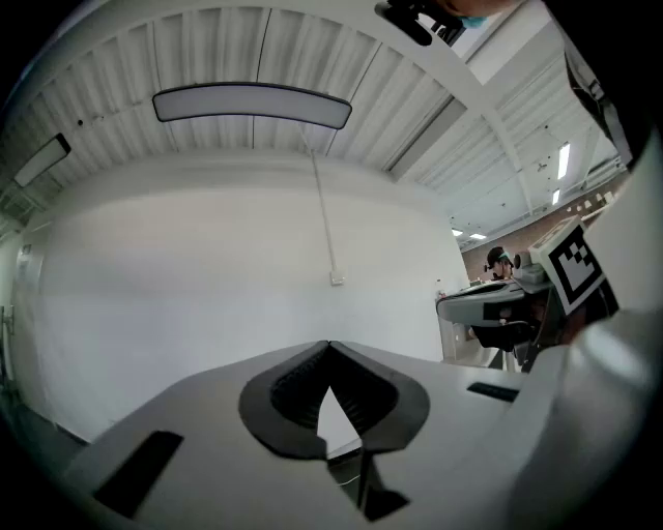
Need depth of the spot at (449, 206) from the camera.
249.8 centimeters
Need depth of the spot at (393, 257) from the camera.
123.2 centimeters
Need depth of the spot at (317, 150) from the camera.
130.9 centimeters
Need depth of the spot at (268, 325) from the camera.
77.9 centimeters
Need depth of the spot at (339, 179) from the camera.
130.2 centimeters
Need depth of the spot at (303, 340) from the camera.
81.6 centimeters
